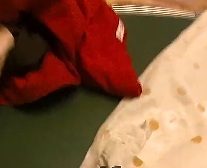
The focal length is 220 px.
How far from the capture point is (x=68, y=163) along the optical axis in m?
0.20

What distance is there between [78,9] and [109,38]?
6.2cm

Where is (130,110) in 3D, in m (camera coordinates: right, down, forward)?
(0.030, 0.029, 0.243)

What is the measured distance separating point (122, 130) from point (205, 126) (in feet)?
0.30

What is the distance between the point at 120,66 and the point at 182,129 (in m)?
0.10

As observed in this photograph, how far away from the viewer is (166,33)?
382mm

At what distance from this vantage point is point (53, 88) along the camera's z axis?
228 millimetres

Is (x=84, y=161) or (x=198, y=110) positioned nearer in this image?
(x=84, y=161)

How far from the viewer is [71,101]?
0.823ft

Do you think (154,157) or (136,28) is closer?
(154,157)

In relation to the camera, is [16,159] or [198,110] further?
[198,110]

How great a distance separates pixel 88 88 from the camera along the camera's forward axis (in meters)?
0.27

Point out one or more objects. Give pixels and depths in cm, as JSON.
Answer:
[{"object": "red garment", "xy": [37, 11], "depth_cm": 22.2}]

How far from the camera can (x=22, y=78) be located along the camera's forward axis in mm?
226

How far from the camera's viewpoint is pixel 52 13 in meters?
0.23

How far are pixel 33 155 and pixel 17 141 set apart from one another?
24 millimetres

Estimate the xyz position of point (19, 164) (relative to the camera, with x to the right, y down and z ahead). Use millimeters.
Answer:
(-82, 75, 190)

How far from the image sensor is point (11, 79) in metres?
0.23
